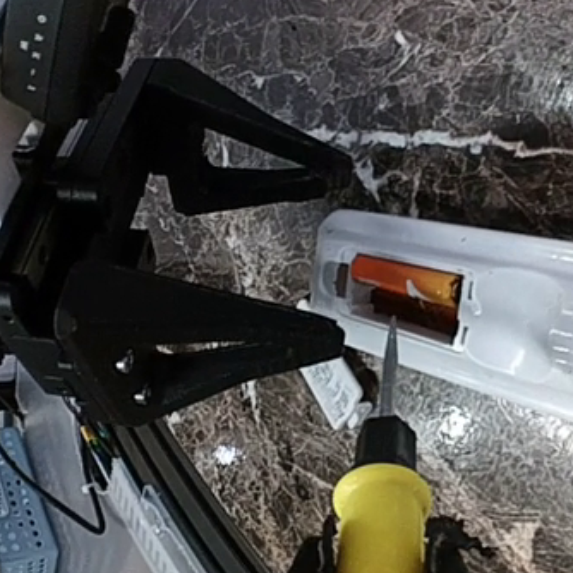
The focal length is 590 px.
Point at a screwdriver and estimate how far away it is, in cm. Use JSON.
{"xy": [379, 501], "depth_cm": 9.8}
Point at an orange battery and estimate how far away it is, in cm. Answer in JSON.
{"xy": [410, 280], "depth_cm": 18.3}
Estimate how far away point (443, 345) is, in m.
0.174
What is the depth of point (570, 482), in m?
0.165
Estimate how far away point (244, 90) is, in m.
0.291
